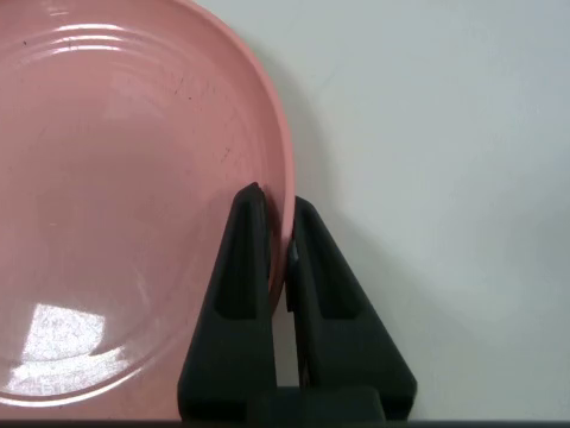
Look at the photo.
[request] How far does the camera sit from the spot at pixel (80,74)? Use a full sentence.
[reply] In camera coordinates, the spot at pixel (80,74) has a depth of 14.0 cm.
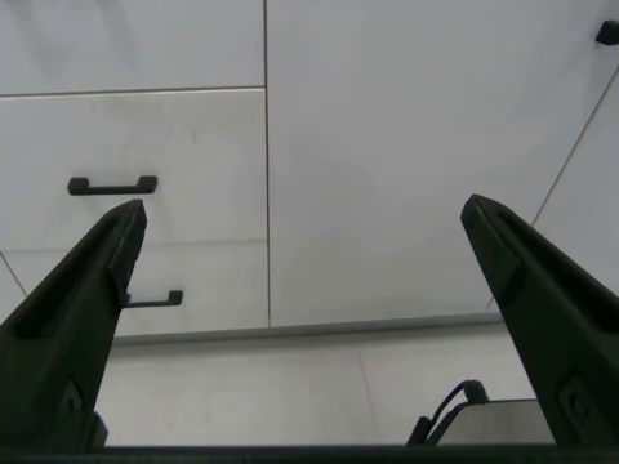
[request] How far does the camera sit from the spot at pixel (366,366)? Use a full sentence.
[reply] In camera coordinates, the spot at pixel (366,366) has a depth of 79.6 cm.
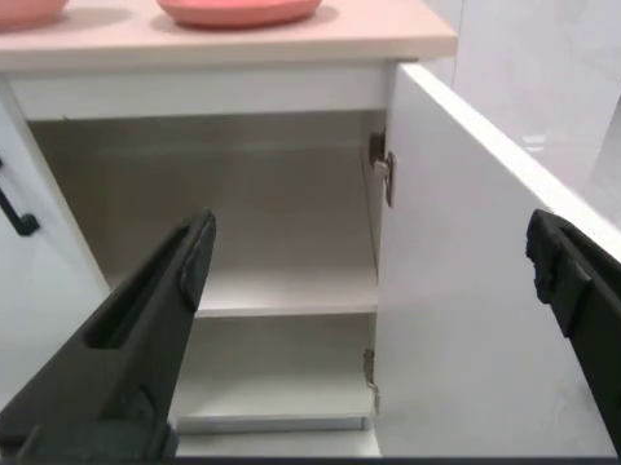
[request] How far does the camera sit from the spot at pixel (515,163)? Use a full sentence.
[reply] In camera coordinates, the spot at pixel (515,163) has a depth of 22.2 cm.
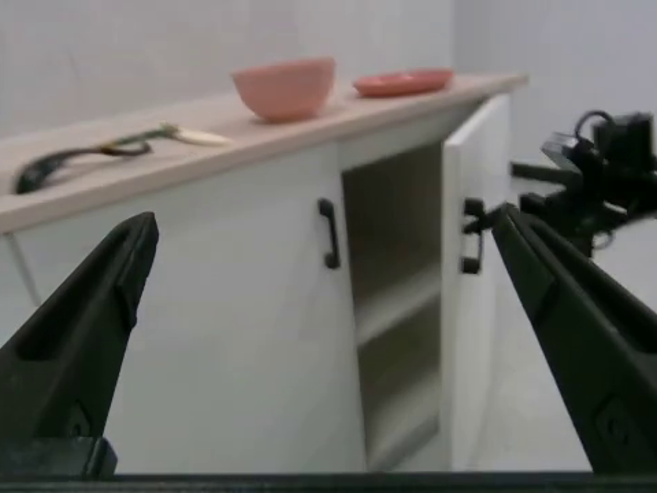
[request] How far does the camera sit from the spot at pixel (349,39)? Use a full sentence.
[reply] In camera coordinates, the spot at pixel (349,39) has a depth of 131.3 cm.
